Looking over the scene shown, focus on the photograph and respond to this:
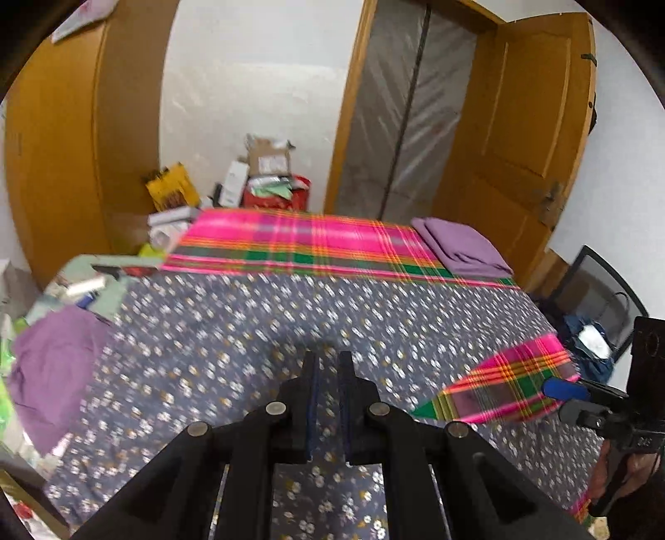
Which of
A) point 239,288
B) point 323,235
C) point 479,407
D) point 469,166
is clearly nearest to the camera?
point 479,407

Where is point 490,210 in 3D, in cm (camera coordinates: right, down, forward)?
(81.5, -41.1, 106.2)

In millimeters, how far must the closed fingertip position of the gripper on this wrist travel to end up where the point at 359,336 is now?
180

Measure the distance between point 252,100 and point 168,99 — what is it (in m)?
0.465

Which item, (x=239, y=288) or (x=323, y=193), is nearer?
(x=239, y=288)

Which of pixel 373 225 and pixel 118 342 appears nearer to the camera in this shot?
pixel 118 342

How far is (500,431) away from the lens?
21.2 cm

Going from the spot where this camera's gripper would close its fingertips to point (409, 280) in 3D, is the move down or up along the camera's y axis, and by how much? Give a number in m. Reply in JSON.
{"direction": "up", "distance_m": 0.053}

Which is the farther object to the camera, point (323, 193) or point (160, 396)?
point (323, 193)

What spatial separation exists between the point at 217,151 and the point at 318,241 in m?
1.023

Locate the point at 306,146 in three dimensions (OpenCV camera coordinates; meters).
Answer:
(-0.117, -0.730, 1.139)

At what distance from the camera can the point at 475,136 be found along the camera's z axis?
1139mm

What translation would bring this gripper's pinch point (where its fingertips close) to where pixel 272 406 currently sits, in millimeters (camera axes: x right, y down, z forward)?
(-19, 4, -52)

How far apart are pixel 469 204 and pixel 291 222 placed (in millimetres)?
1208

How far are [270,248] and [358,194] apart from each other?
53.39 inches

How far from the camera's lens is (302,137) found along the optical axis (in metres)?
1.104

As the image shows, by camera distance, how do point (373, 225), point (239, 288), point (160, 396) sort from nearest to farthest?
point (160, 396) < point (239, 288) < point (373, 225)

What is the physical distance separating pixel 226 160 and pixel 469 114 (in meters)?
1.506

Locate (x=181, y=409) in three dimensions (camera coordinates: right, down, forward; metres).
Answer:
(-0.142, 0.113, 0.194)

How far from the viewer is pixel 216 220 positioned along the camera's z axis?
484 millimetres

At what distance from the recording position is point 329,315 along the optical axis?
1.073ft

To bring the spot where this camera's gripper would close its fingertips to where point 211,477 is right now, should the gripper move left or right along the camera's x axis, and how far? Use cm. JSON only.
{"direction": "left", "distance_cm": 3.4}

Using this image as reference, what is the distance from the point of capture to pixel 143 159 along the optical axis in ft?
2.814

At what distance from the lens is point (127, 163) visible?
2.404 ft

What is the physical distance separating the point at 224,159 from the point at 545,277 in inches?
67.04

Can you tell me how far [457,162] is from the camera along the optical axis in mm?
1361

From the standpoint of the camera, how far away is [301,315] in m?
0.319
